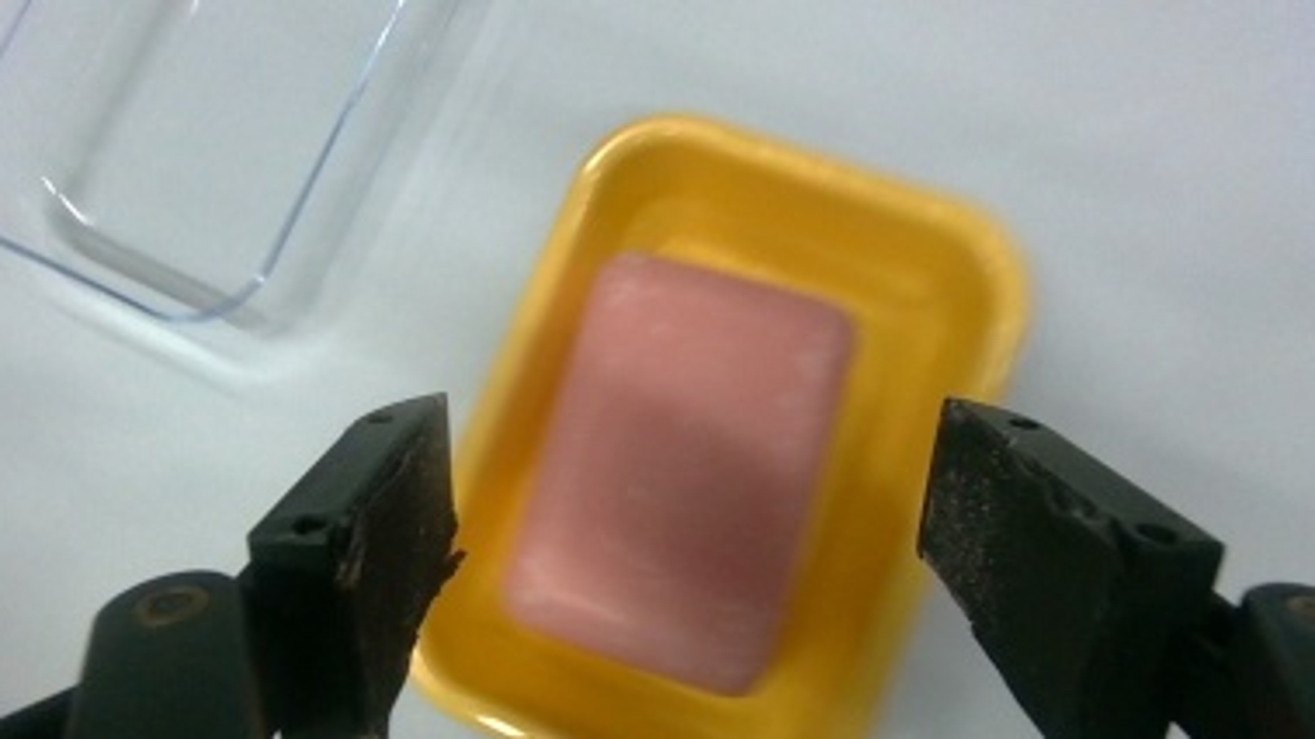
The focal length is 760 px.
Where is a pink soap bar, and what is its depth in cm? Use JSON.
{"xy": [709, 362], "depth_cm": 14.1}
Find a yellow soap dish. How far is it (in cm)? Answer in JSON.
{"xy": [699, 196], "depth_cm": 16.5}
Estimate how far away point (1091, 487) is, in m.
0.07
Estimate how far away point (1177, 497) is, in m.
0.17
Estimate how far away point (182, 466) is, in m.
0.20
